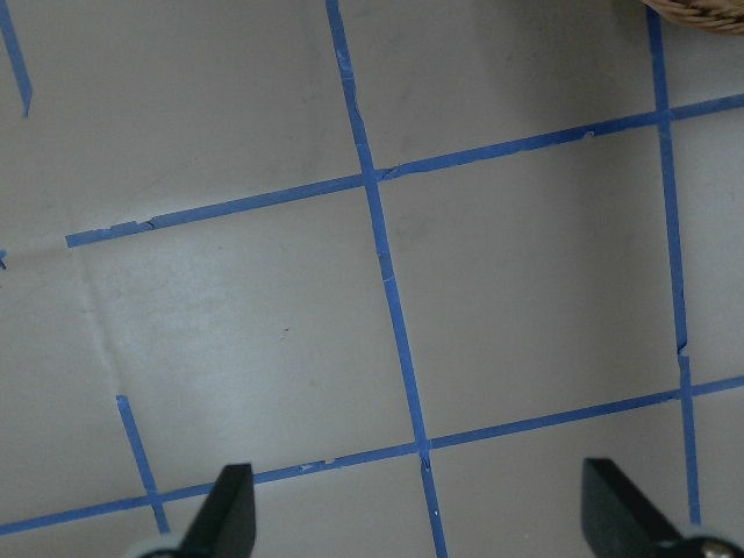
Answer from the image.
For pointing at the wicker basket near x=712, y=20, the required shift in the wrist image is up.
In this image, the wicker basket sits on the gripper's right.
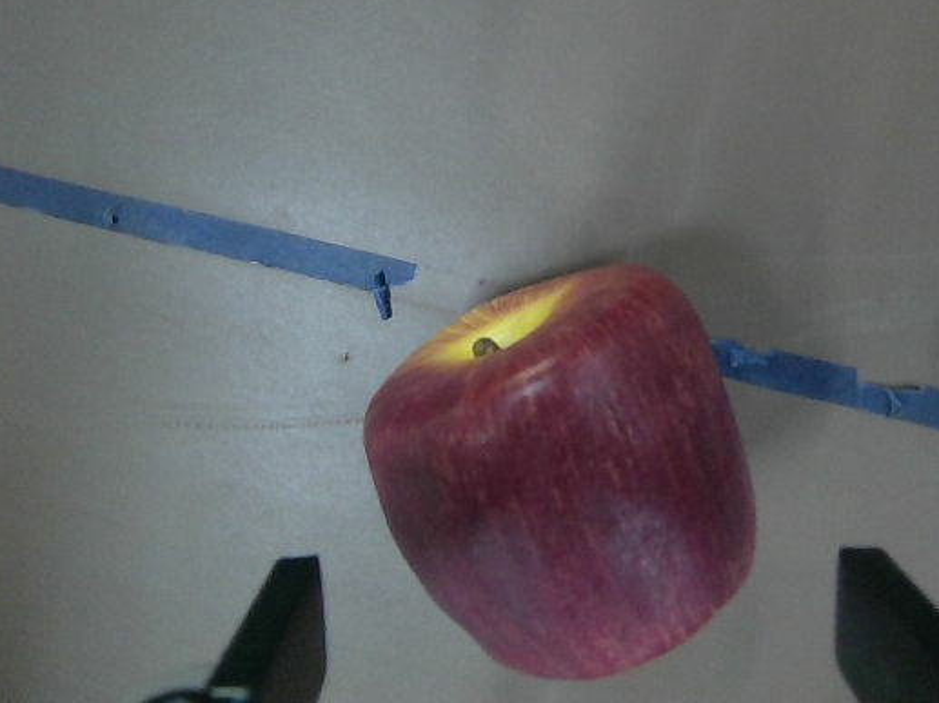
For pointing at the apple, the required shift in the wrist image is up.
